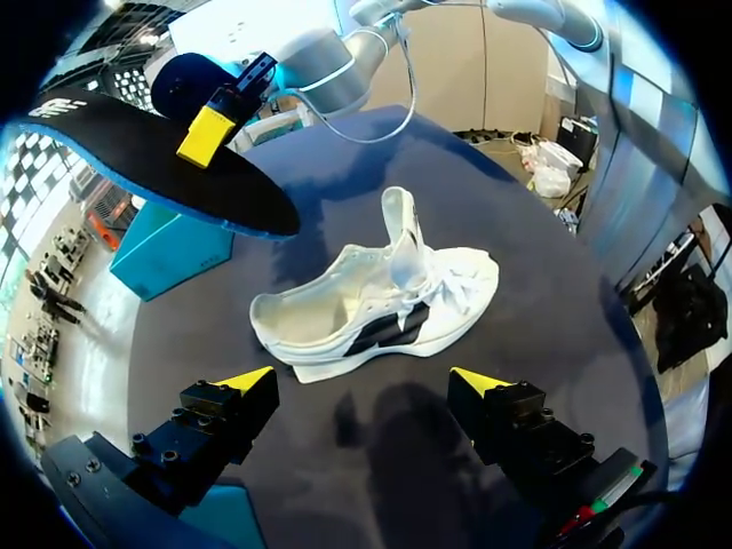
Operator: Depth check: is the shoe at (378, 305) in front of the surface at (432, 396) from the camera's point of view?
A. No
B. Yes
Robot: B.
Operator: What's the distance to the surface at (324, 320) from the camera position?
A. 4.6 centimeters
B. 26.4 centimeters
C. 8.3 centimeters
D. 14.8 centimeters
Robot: B.
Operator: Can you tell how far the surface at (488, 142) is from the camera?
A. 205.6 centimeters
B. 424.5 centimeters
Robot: A.
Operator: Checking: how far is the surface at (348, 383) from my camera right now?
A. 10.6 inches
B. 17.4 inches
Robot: A.
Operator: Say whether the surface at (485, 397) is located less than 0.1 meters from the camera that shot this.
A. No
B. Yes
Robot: B.
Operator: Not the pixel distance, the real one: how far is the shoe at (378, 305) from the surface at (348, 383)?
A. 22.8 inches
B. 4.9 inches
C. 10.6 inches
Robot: B.
